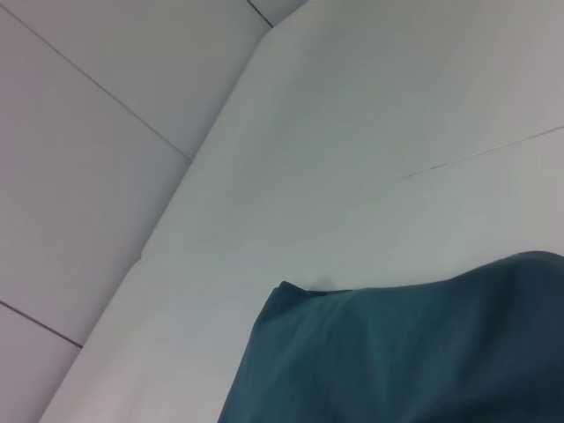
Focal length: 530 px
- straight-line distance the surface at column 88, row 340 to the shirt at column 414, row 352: 66 centimetres
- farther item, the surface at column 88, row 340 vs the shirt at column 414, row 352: The surface at column 88, row 340
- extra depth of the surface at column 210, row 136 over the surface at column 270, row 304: 53 centimetres
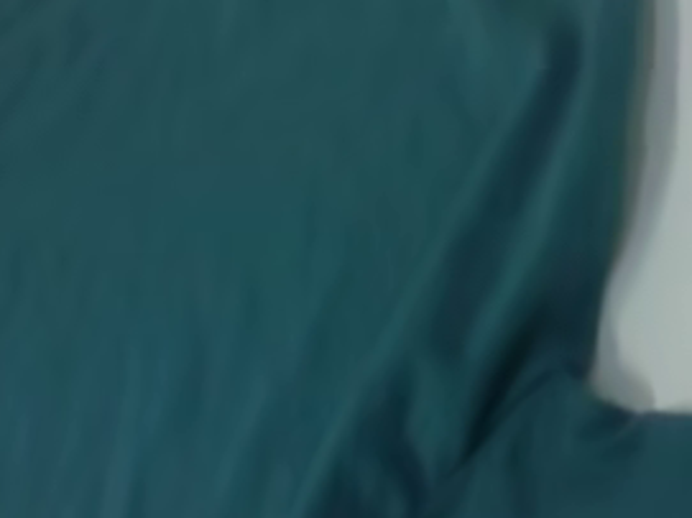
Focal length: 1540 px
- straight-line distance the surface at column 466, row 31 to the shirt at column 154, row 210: 11 centimetres
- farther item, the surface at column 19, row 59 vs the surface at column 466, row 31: The surface at column 19, row 59
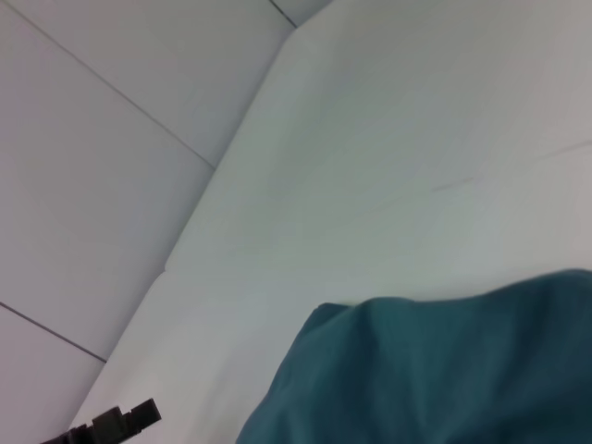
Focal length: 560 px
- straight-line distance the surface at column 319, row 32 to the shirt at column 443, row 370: 85 centimetres
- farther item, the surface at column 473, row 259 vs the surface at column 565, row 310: The surface at column 473, row 259
